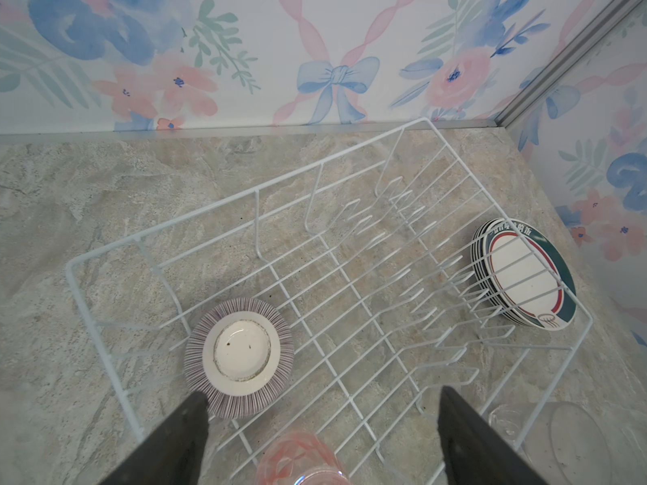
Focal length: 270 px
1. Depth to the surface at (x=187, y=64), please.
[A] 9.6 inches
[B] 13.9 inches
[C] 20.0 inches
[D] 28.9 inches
B
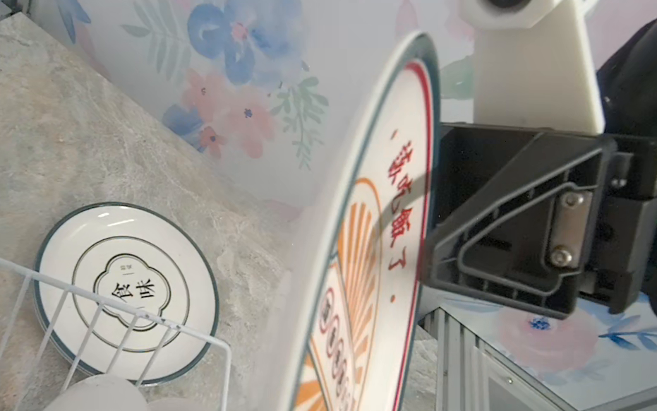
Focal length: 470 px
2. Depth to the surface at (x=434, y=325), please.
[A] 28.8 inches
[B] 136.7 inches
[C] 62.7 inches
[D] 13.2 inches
A
